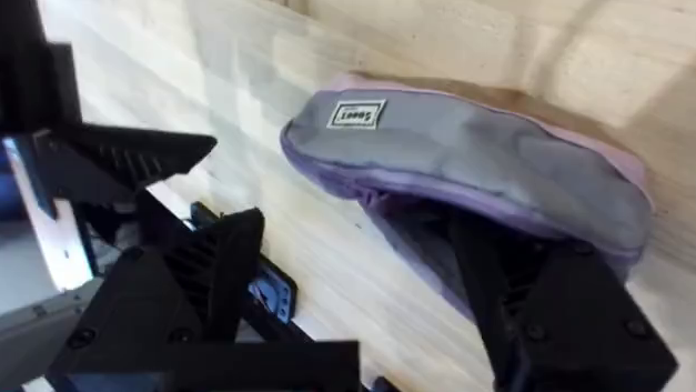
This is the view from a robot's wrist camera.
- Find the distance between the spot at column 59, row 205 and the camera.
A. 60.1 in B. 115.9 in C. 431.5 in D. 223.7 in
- A. 60.1 in
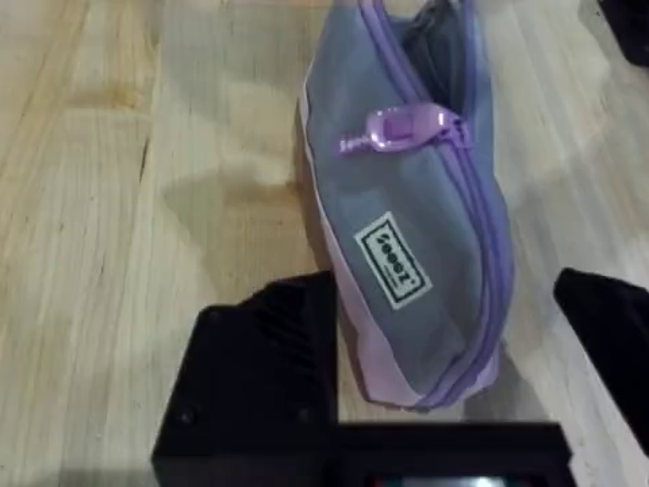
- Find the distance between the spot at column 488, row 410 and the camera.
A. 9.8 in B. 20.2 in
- A. 9.8 in
